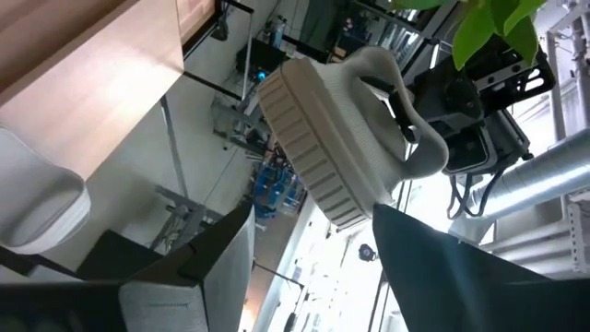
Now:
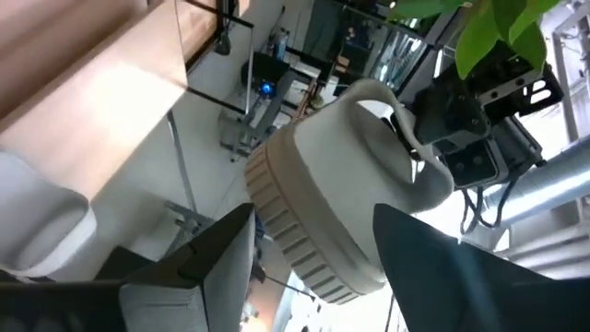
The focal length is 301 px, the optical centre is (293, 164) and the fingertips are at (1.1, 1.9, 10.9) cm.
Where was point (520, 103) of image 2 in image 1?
[515, 90]
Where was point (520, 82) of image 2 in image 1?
[516, 69]
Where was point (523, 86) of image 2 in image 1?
[518, 73]
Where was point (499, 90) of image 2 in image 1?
[495, 76]
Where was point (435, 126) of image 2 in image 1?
[432, 106]
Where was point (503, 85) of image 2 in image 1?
[500, 71]
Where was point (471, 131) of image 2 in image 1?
[466, 114]
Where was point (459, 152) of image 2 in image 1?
[453, 137]
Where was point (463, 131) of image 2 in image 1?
[458, 113]
